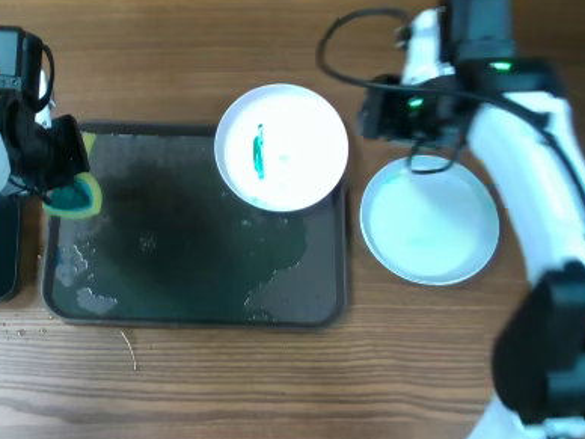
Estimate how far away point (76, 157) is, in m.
0.743
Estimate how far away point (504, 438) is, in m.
0.568
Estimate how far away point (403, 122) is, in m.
0.755
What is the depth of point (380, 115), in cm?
75.2
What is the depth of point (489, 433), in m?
0.598
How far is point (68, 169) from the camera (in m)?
0.743
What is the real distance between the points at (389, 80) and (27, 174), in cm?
40.2
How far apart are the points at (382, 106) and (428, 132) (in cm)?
5.8
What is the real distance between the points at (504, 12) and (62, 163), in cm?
46.0
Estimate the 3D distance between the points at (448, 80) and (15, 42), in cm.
39.3
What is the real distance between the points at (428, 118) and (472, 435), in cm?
31.7
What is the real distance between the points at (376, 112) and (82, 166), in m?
0.333
